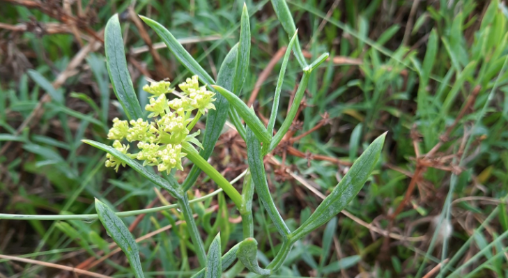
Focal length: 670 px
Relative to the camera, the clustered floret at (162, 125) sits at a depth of 20.8 centimeters.
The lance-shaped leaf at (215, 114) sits 22.6 centimeters from the camera.
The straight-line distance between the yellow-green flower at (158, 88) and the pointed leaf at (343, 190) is 6.8 centimeters.
